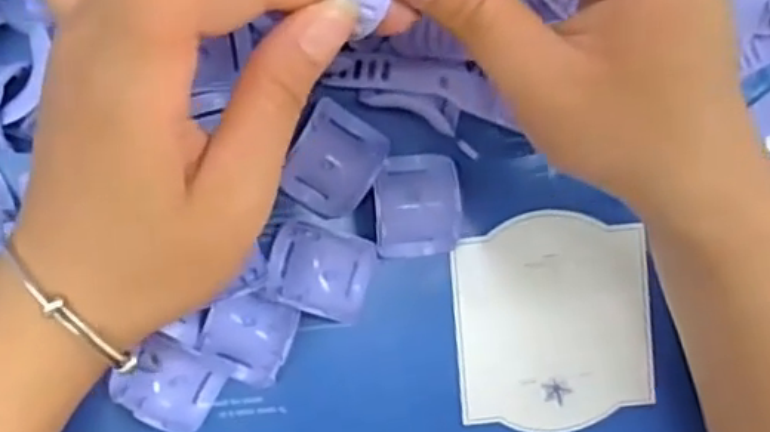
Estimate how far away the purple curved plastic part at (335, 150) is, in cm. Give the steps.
Opposite edges: (358, 117), (308, 209)
Physical span ≈ 3.8 cm
Span in pixels = √((358 - 308)² + (209 - 117)²) = 105 px
Focal length ≈ 870 px
Depth = focal length · physical span / span in pixels = 870 · 3.8 / 105 = 31.5 cm
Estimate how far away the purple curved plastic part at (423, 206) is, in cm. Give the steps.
Opposite edges: (417, 154), (417, 256)
Physical span ≈ 3.7 cm
Span in pixels = 256 - 154 = 102 px
Depth = focal length · physical span / span in pixels = 870 · 3.7 / 102 = 31.6 cm
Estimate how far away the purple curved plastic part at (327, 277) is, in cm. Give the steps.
Opposite edges: (267, 255), (367, 287)
Physical span ≈ 3.8 cm
Span in pixels = √((367 - 267)² + (287 - 255)²) = 105 px
Depth = focal length · physical span / span in pixels = 870 · 3.8 / 105 = 31.5 cm
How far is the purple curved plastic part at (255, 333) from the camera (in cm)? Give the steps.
Opposite edges: (204, 320), (289, 353)
Physical span ≈ 3.3 cm
Span in pixels = √((289 - 204)² + (353 - 320)²) = 91 px
Depth = focal length · physical span / span in pixels = 870 · 3.3 / 91 = 31.5 cm
